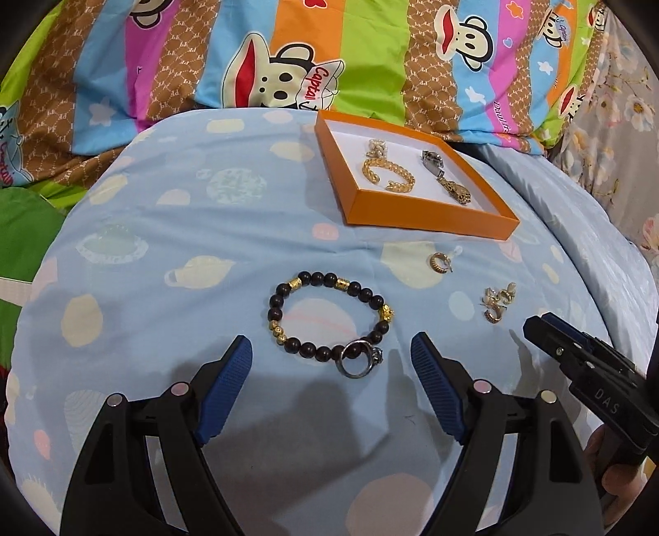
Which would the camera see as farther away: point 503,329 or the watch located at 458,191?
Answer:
the watch located at 458,191
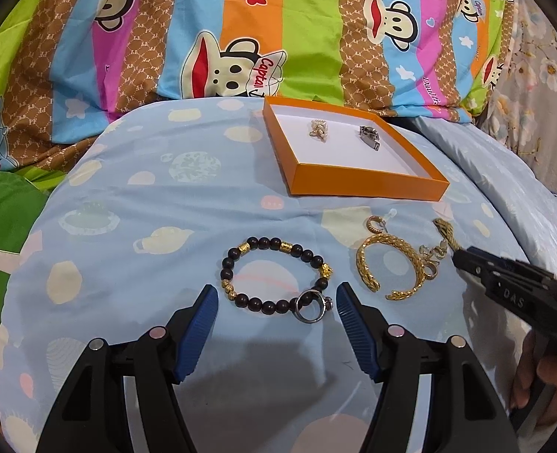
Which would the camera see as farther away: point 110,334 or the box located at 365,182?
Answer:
the box located at 365,182
